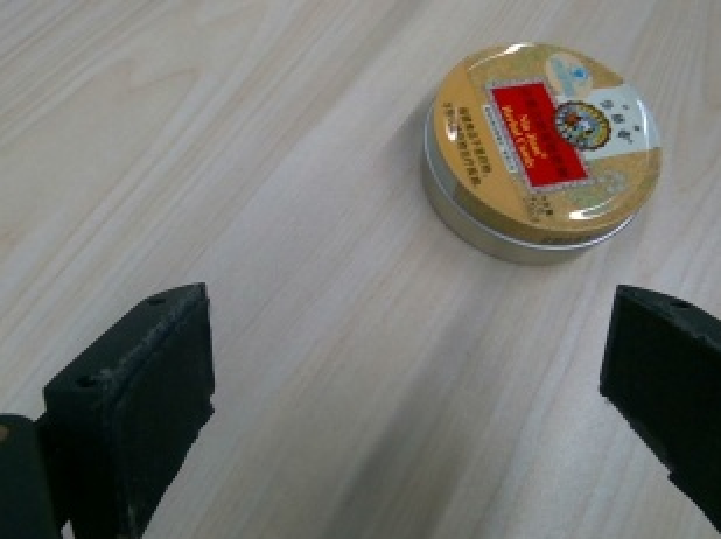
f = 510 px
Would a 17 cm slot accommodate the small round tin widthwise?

yes

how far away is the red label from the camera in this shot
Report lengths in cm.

15.5

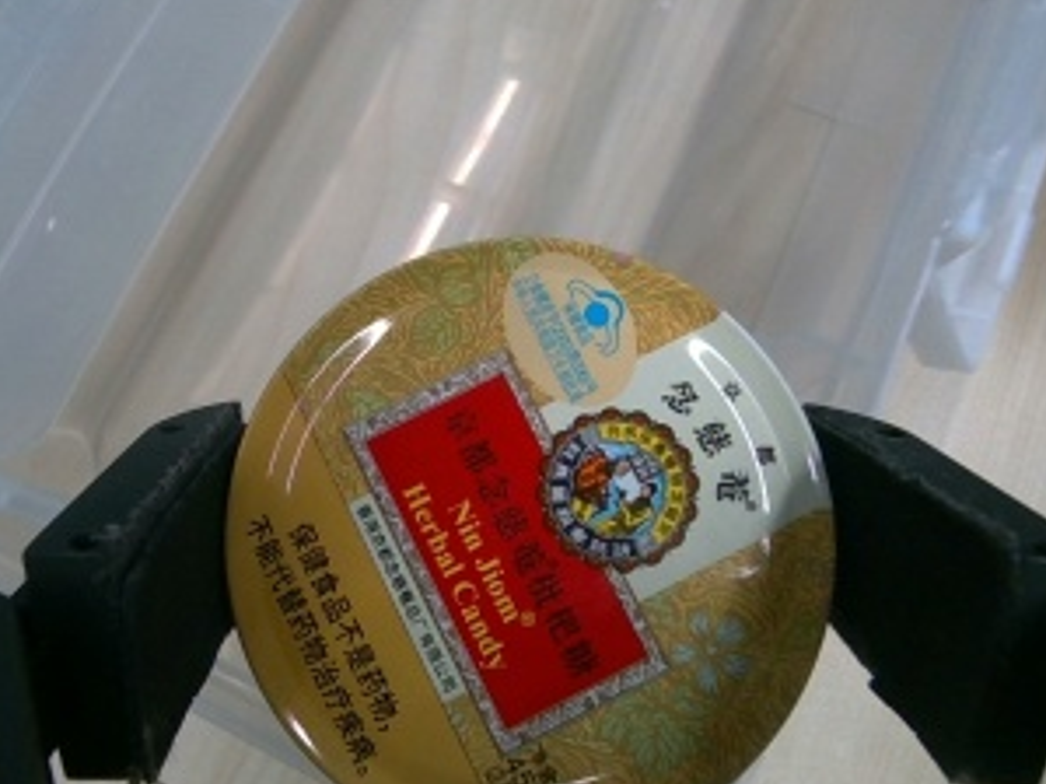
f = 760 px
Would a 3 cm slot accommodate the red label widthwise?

yes

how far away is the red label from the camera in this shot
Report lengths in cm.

8.0

